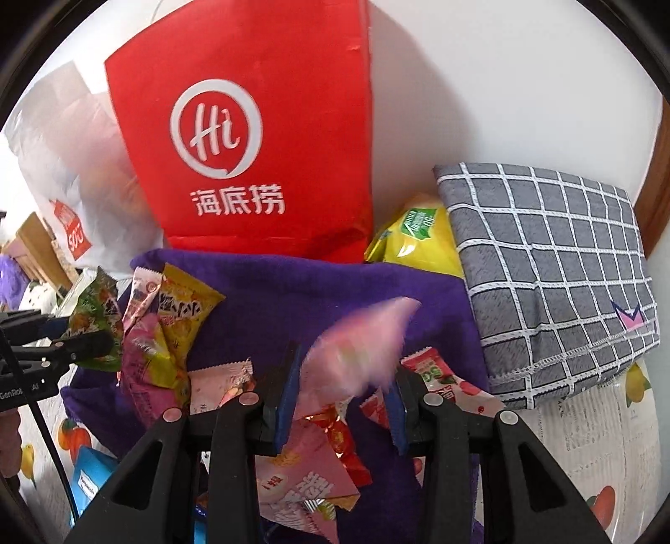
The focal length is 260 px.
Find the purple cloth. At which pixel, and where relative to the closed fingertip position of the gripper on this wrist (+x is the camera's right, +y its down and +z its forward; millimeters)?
[293, 289], offset (-42, -32, 97)

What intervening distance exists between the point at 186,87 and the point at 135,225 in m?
0.19

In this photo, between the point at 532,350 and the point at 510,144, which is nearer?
the point at 532,350

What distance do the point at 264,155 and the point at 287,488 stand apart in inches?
7.69

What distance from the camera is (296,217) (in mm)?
202

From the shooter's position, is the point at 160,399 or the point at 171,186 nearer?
the point at 160,399

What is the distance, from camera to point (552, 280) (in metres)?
0.17

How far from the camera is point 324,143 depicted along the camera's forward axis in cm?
15.5

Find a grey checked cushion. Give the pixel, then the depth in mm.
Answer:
(553, 272), 178 mm

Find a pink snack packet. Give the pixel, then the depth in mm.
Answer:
(360, 339), 103 mm

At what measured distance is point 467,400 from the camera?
122mm

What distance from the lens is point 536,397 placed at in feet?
0.41

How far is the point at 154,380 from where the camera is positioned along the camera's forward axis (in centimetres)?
11.8

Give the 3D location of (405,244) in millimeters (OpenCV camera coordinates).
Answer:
(55, -35, 216)

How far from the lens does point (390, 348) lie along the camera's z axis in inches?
3.89

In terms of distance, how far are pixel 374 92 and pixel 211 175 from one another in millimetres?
174

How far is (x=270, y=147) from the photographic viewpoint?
15.8cm

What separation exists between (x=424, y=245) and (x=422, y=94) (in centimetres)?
15.7

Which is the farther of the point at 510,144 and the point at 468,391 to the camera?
the point at 510,144

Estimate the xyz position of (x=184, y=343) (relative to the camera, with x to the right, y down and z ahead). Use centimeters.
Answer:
(-12.5, 4.7, 17.7)

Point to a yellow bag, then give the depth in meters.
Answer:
[419,234], 0.216 meters
